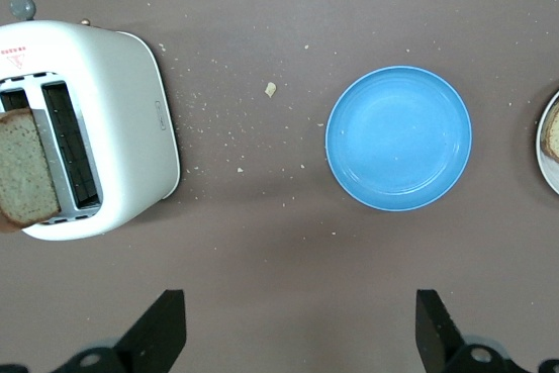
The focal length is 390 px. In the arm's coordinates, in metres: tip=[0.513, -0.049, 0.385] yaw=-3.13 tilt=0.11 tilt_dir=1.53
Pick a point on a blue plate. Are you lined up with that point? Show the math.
Blue plate: pixel (398, 132)
Going straight down, the gripper lands at: (320, 138)
Gap right in the picture ≈ 0.109 m
Gap up in the picture ≈ 0.006 m
Picture right, in the arm's axes = (cos(yaw), sin(yaw)) = (cos(-3.13), sin(-3.13)) = (-1.000, -0.012)
Picture up, in the arm's axes = (-sin(yaw), cos(yaw)) = (0.012, -1.000)
Move = gap right · picture right + gap up · picture up = 0.109 · (-1.000, -0.012) + 0.006 · (0.012, -1.000) = (-0.109, -0.007) m
Target = tip + move = (0.513, -0.049) + (-0.109, -0.007) = (0.404, -0.056) m
Distance to move = √((-0.109)² + (-0.007)²) = 0.109 m
Lined up (within 0.02 m)? 0.109 ≥ 0.02, so no
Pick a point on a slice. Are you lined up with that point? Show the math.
Slice: pixel (27, 195)
Going straight down, the gripper lands at: (320, 138)
Gap right in the picture ≈ -0.271 m
Gap up in the picture ≈ -0.016 m
Picture right, in the arm's axes = (cos(yaw), sin(yaw)) = (cos(-3.13), sin(-3.13)) = (-1.000, -0.012)
Picture up, in the arm's axes = (-sin(yaw), cos(yaw)) = (0.012, -1.000)
Move = gap right · picture right + gap up · picture up = -0.271 · (-1.000, -0.012) + (-0.016) · (0.012, -1.000) = (0.271, 0.019) m
Target = tip + move = (0.513, -0.049) + (0.271, 0.019) = (0.784, -0.030) m
Distance to move = √(0.271² + 0.019²) = 0.272 m
Lined up (within 0.02 m)? 0.272 ≥ 0.02, so no
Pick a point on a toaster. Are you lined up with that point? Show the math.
Toaster: pixel (88, 80)
Going straight down, the gripper lands at: (320, 138)
Gap right in the picture ≈ -0.222 m
Gap up in the picture ≈ 0.089 m
Picture right, in the arm's axes = (cos(yaw), sin(yaw)) = (cos(-3.13), sin(-3.13)) = (-1.000, -0.012)
Picture up, in the arm's axes = (-sin(yaw), cos(yaw)) = (0.012, -1.000)
Move = gap right · picture right + gap up · picture up = -0.222 · (-1.000, -0.012) + 0.089 · (0.012, -1.000) = (0.223, -0.086) m
Target = tip + move = (0.513, -0.049) + (0.223, -0.086) = (0.736, -0.135) m
Distance to move = √(0.223² + (-0.086)²) = 0.239 m
Lined up (within 0.02 m)? 0.239 ≥ 0.02, so no
